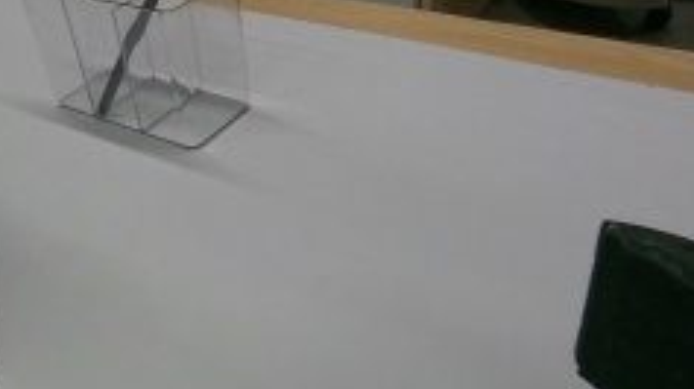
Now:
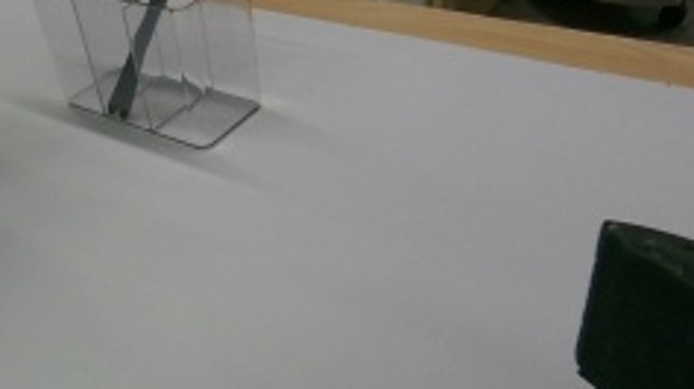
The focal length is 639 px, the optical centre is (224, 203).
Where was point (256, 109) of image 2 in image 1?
[245, 110]
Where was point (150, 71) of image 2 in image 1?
[141, 73]
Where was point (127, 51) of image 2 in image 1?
[117, 52]
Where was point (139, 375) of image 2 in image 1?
[129, 373]
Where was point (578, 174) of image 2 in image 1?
[561, 173]
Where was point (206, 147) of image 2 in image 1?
[195, 147]
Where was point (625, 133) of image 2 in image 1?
[607, 133]
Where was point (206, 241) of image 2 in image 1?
[196, 240]
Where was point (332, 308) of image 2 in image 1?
[320, 306]
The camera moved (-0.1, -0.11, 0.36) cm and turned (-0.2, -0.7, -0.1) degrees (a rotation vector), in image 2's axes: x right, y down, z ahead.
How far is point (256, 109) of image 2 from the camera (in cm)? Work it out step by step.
Same point in image 1: (245, 110)
Lens distortion: small
Without the rotation = (245, 110) rotated by (0.2, 0.7, 0.1) degrees = (253, 108)
Parallax in x = 253 - 256 = -3 px, too small to triangulate
Depth: about 39.2 cm
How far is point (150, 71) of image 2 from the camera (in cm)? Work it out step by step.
Same point in image 1: (141, 73)
Lens distortion: small
Without the rotation = (141, 73) rotated by (0.2, 0.7, 0.1) degrees = (149, 71)
Parallax in x = 149 - 150 = -1 px, too small to triangulate
Depth: about 35.1 cm
